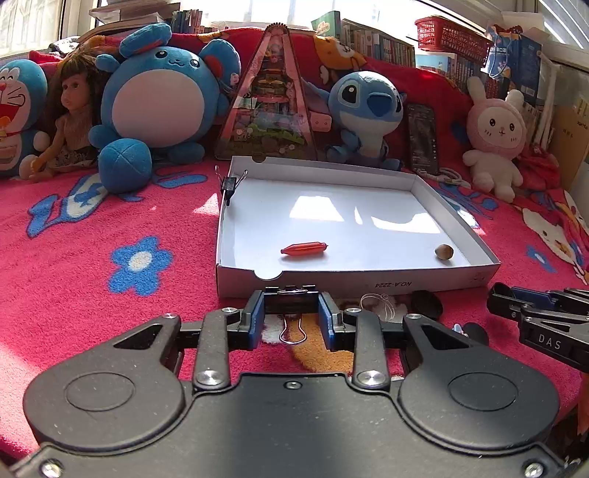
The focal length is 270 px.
**Range to the surface at (454, 235)?
[a] 14 centimetres
[b] 21 centimetres
[c] 33 centimetres
[d] 51 centimetres**
[c] 33 centimetres

**Depth estimate for the binder clip at (291, 300), please.
[a] 66 centimetres
[b] 31 centimetres
[c] 15 centimetres**
[c] 15 centimetres

**Work out whether the surface at (461, 162) or the surface at (241, 279) is the more distant one.
[a] the surface at (461, 162)
[b] the surface at (241, 279)**
[a] the surface at (461, 162)

**Given the surface at (121, 266) and the surface at (156, 175), return the one closer to the camera.
[a] the surface at (121, 266)
[b] the surface at (156, 175)**
[a] the surface at (121, 266)

**What's the 3D distance the binder clip at (291, 300) to the surface at (454, 235)?
[a] 46 centimetres
[b] 29 centimetres**
[b] 29 centimetres

**What distance is the surface at (303, 359) from the camera at?
[a] 17 centimetres
[b] 9 centimetres**
[a] 17 centimetres

**Using depth, how far is the surface at (303, 359) from the surface at (461, 162)?
[a] 12 centimetres
[b] 36 centimetres
[c] 63 centimetres
[d] 21 centimetres**
[c] 63 centimetres

